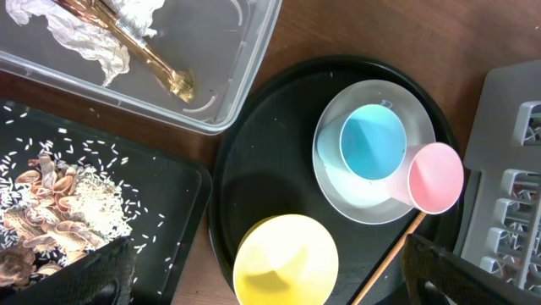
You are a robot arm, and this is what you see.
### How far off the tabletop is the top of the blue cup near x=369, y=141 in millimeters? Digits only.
90

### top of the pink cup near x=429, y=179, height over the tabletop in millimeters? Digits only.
94

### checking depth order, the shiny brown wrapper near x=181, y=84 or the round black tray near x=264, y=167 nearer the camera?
shiny brown wrapper

